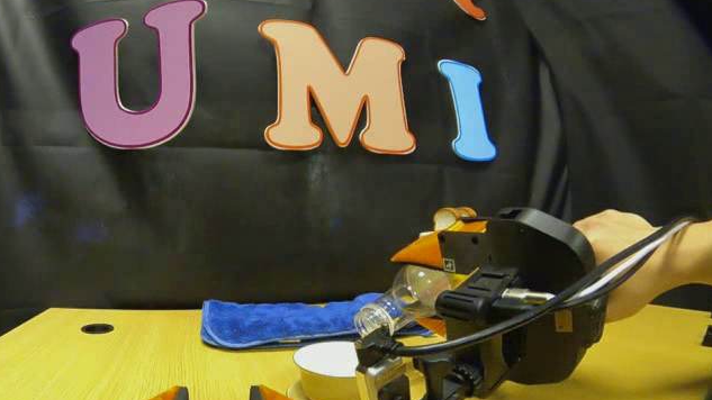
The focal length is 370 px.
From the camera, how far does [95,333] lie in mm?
406

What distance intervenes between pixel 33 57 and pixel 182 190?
47.2 centimetres

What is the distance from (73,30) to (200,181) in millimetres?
476

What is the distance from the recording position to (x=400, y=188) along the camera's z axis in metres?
0.78

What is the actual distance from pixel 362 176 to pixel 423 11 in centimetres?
60.2

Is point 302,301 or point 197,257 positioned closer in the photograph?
point 197,257

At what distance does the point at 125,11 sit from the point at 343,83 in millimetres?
491

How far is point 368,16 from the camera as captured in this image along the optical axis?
795 millimetres

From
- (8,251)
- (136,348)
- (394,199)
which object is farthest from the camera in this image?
(394,199)

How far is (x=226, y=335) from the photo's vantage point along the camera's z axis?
1.387 feet

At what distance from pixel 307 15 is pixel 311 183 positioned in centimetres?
43.8

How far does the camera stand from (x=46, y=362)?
26.3cm

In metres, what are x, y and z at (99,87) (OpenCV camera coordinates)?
(-0.450, -0.263, 0.519)

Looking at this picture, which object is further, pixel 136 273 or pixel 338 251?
pixel 338 251

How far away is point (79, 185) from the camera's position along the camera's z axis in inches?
20.29

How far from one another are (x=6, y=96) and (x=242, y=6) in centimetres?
54.4

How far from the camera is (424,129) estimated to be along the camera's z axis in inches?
32.40

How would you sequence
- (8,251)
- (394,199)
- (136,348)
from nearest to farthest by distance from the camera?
(136,348), (8,251), (394,199)

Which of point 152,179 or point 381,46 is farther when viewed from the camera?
point 381,46

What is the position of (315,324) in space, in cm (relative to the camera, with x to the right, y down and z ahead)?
(-4.7, 18.9, 45.9)

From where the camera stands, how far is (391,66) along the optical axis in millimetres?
793

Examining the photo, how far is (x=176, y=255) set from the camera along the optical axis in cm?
59.9

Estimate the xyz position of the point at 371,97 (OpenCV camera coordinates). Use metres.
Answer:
(0.047, -0.248, 0.756)
